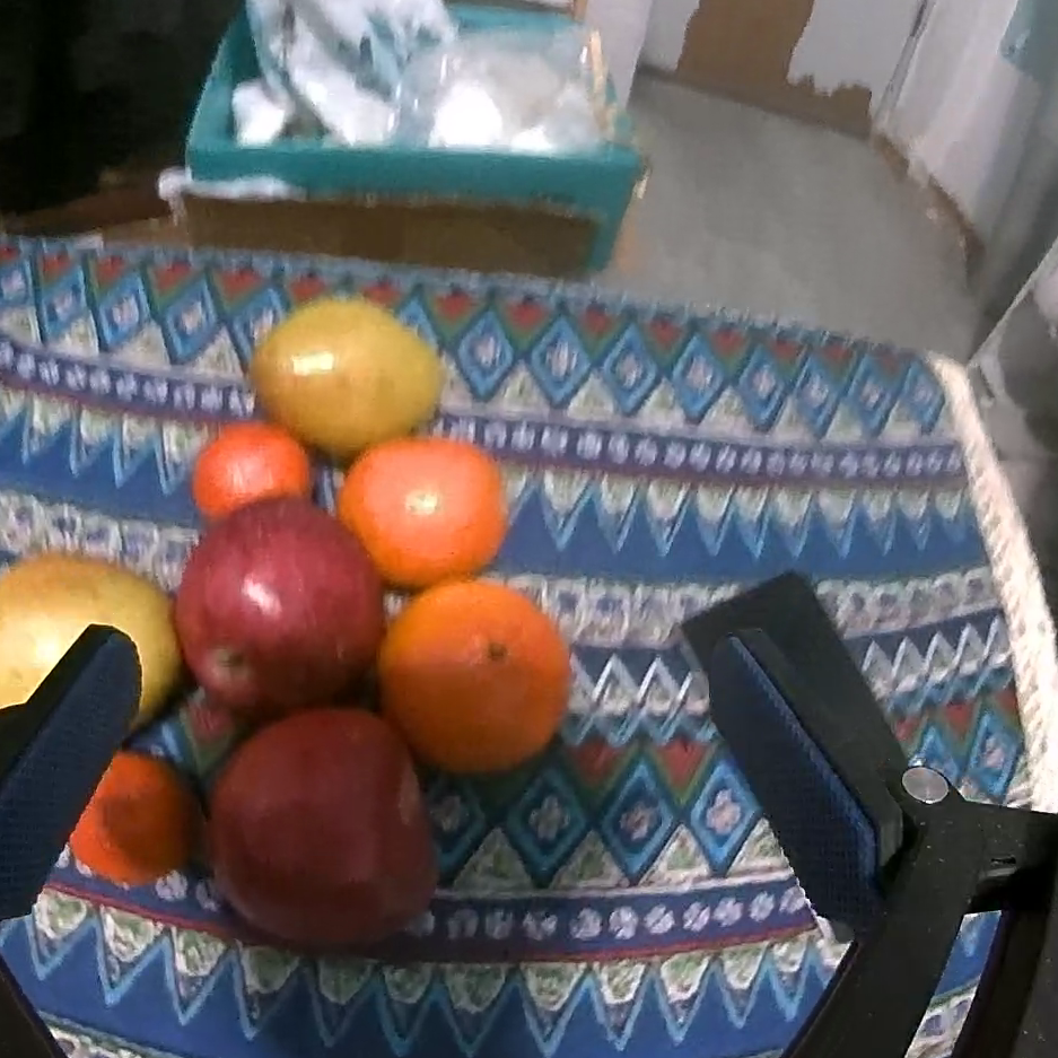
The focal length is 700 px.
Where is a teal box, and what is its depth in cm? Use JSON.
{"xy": [597, 182], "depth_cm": 50.5}
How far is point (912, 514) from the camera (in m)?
0.297
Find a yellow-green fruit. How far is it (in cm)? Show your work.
Pixel: (340, 376)
Opposite edges: (298, 437), (396, 318)
Apparent size = sqrt((396 - 298)^2 + (437 - 318)^2) = 154 px
Real size ≈ 6.0 cm
Distance from the camera = focal length * real size / apparent size = 700 * 6.0 / 154 = 27.3 cm
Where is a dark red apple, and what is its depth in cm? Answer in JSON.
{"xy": [277, 605], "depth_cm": 19.9}
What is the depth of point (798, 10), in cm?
124.1
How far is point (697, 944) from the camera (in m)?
0.191
